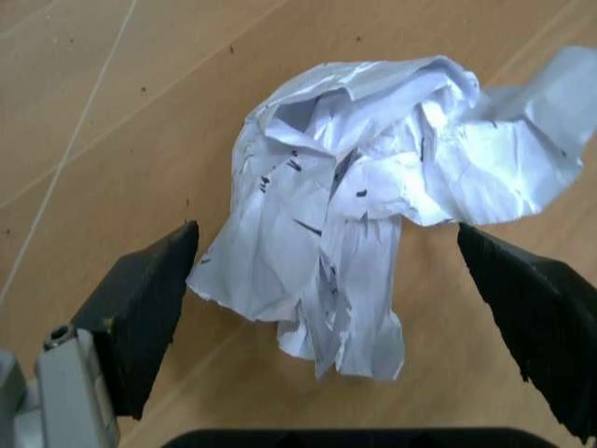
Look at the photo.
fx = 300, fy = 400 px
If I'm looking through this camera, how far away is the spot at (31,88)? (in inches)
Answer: The camera is 9.2 in from the spot at (31,88).
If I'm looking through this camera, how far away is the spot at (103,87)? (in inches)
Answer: The camera is 8.9 in from the spot at (103,87).
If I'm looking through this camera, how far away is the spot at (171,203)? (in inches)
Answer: The camera is 7.2 in from the spot at (171,203).
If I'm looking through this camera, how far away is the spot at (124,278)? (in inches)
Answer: The camera is 3.3 in from the spot at (124,278).
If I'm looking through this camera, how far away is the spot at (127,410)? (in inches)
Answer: The camera is 2.9 in from the spot at (127,410).
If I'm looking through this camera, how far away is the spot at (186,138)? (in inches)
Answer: The camera is 7.9 in from the spot at (186,138).
